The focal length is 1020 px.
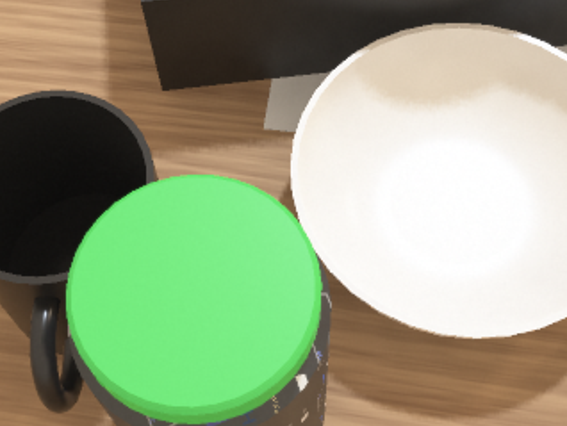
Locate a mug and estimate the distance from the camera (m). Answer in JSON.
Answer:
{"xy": [40, 211], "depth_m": 0.484}

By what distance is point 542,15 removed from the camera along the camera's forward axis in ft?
1.628

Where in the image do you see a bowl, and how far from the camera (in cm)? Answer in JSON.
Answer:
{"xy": [468, 180], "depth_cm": 48.8}

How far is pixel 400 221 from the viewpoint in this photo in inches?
18.87

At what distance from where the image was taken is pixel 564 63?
47.4cm

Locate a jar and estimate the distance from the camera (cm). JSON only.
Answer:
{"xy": [205, 334], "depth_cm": 30.4}

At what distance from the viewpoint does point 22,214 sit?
1.549 feet

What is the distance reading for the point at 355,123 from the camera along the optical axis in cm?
49.0

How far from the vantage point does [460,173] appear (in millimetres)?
489
